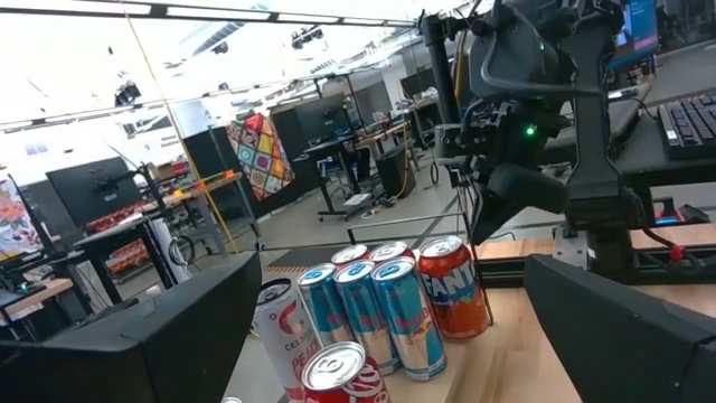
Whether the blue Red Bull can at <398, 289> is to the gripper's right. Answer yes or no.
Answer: yes
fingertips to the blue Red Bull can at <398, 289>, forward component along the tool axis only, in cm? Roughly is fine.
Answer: ~23 centimeters
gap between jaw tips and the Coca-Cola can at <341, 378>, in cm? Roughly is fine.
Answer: ~20 centimeters
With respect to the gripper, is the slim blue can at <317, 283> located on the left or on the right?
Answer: left
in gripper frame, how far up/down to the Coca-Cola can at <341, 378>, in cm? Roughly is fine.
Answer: 16 centimeters down
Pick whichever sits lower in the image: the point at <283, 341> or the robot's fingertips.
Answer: the point at <283, 341>
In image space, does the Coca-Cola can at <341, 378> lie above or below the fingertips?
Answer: below
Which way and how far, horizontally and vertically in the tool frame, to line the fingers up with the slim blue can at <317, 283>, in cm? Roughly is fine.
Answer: 6 centimeters left; 19 centimeters down
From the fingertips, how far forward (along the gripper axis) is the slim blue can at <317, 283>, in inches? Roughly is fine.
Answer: ~11 inches
